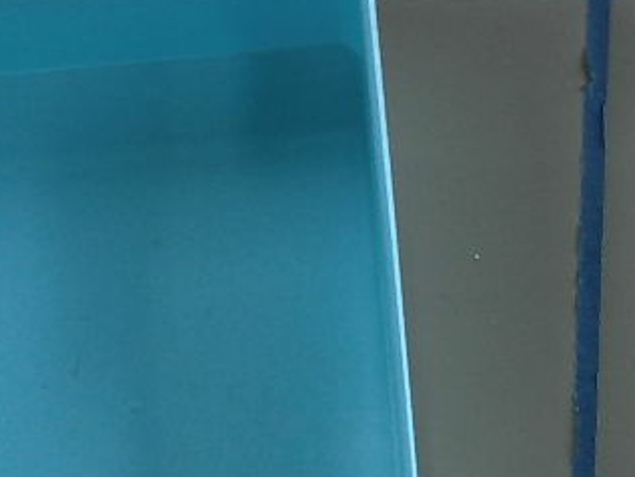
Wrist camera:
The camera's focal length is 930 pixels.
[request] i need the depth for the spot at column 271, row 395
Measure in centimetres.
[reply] The spot at column 271, row 395 sits 40.9 cm from the camera.
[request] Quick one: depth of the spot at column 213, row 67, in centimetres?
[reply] The spot at column 213, row 67 lies at roughly 41.2 cm from the camera.
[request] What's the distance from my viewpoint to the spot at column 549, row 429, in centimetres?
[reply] As far as I can tell, the spot at column 549, row 429 is 39.7 cm from the camera.
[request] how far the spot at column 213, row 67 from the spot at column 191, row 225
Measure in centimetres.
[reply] Between the spot at column 213, row 67 and the spot at column 191, row 225, the distance is 7.0 cm.
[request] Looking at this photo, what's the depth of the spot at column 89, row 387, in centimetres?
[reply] In this image, the depth of the spot at column 89, row 387 is roughly 41.9 cm.
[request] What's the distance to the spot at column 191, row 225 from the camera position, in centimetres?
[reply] As far as I can tell, the spot at column 191, row 225 is 41.3 cm from the camera.
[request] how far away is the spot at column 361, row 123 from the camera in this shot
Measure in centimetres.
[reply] The scene depth at the spot at column 361, row 123 is 40.4 cm.
